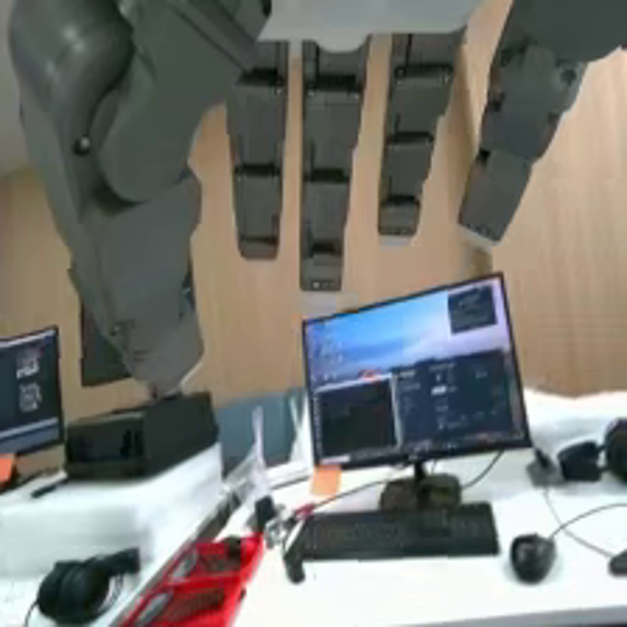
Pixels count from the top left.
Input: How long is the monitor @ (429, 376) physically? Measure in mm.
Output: About 528 millimetres, I think.
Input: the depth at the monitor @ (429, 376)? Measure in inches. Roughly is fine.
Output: Depth: 38 inches.
